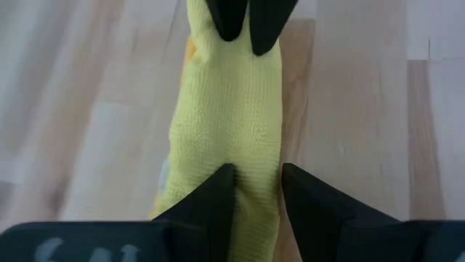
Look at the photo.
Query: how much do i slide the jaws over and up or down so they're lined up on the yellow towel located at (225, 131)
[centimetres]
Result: left 1.4, then up 2.1
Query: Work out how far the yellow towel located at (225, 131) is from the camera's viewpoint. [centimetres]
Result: 10.2
